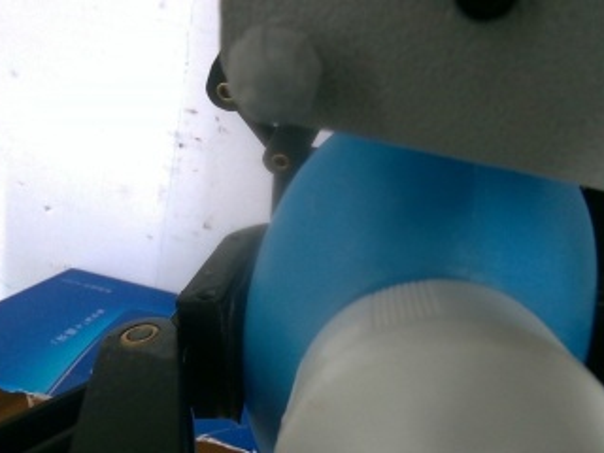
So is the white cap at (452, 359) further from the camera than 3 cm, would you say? yep
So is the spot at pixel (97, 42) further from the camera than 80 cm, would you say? nope
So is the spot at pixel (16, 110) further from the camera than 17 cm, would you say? yep
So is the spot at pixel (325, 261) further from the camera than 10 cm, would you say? nope
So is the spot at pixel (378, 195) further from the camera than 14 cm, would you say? nope
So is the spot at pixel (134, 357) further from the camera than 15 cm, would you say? nope
